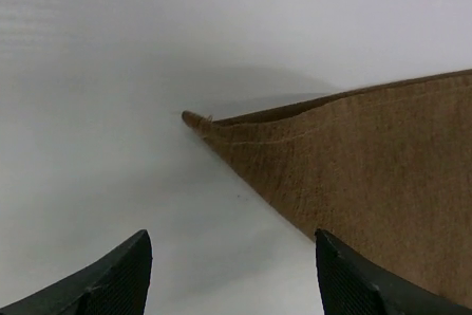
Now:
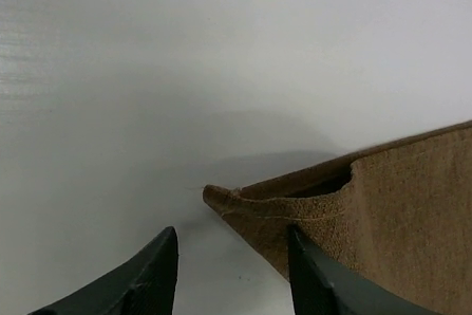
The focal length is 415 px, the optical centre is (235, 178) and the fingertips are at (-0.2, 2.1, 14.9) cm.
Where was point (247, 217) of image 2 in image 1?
[217, 143]
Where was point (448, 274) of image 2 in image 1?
[450, 216]
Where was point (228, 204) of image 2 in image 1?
[201, 129]
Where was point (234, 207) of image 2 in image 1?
[206, 132]
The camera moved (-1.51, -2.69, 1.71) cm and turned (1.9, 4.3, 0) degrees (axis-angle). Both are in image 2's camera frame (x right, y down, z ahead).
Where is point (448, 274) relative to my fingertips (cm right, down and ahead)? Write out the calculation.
Match in image 1: (450, 216)
Lens distortion: small
Corrected for the turn = (450, 216) rotated by (-1.9, -4.3, 0) degrees = (413, 228)
Shift in y = 228 - 274 = -46 px
Pixels from centre = 228 - 178 = 50 px
Depth = (focal length * move down - pixels from centre * move ahead) / shift = (415 * (-2.69) - 50 * 1.71) / (-46) = (-1116.35 - 85.5) / (-46) = -1201.85 / (-46) = 26.1 cm
Right of the camera = (x - centre x) * depth / focal length = (448 - 235) * 26.1 / 415 = 13.4 cm
Down from the camera = (y - centre y) * depth / focal length = (274 - 178) * 26.1 / 415 = 6.0 cm
From the fingertips = (right, down, depth) - fingertips = (13.4, 6.0, 26.1) - (-0.2, 2.1, 14.9) = (13.6, 3.9, 11.2) cm
Is that point where the fingertips would close? no
